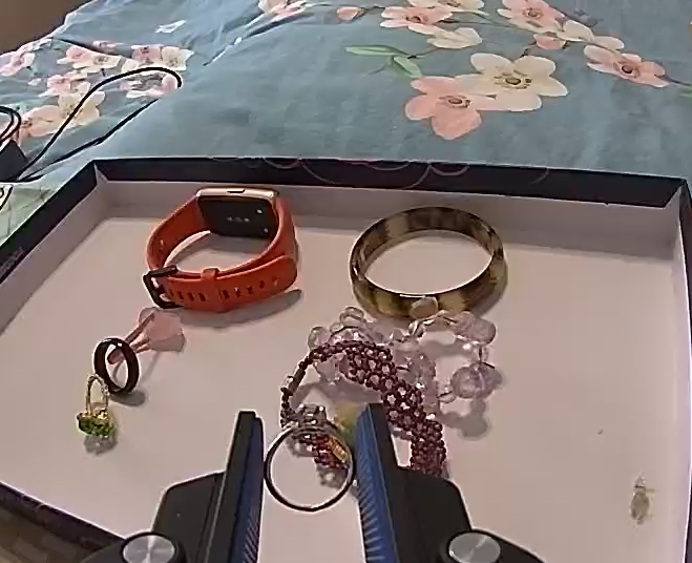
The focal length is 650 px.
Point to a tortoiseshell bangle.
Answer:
[428, 266]

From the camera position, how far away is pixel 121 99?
2.599ft

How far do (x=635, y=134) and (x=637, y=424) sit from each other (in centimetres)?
32.0

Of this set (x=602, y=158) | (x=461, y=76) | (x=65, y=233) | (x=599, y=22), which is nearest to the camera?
(x=65, y=233)

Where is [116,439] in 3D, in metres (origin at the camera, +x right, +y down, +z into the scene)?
(-0.083, 0.058, 0.220)

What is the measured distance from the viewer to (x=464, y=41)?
572mm

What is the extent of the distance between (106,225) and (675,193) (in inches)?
11.10

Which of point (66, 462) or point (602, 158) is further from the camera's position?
point (602, 158)

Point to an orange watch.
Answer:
(224,250)

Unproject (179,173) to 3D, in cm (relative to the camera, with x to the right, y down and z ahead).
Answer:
(-8.5, -5.5, 31.8)

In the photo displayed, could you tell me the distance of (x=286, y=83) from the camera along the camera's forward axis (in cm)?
55.0

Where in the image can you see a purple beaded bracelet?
(386, 376)

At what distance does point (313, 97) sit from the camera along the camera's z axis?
1.730ft

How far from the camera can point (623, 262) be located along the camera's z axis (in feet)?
0.797

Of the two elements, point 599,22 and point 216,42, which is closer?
point 599,22

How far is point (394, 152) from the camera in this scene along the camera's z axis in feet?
1.553

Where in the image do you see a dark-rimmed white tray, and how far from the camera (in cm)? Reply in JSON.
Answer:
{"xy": [649, 345], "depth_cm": 21.0}

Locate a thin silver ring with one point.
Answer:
(308,476)

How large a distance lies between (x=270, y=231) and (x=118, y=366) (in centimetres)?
9.0

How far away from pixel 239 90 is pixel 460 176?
0.352 metres

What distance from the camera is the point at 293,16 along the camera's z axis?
2.225 feet

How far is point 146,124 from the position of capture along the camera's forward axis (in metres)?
0.565

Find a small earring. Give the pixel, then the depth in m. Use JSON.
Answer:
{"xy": [641, 497], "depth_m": 0.168}
